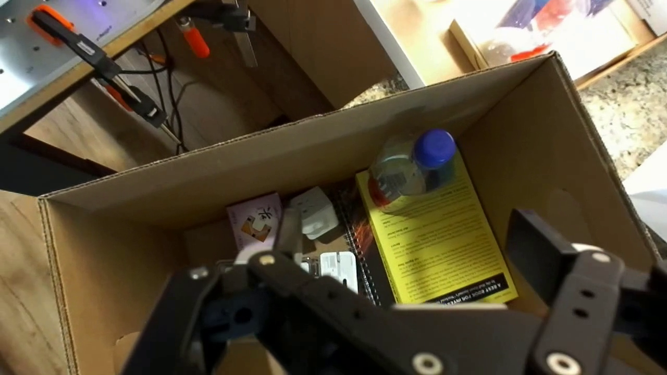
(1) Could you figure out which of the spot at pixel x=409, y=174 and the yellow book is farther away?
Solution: The yellow book
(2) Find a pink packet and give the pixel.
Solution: x=255, y=221
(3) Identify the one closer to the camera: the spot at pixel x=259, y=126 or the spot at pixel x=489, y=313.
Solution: The spot at pixel x=489, y=313
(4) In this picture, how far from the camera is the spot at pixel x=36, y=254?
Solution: 50.2 inches
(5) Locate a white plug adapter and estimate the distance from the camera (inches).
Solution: x=315, y=213, 18.0 inches
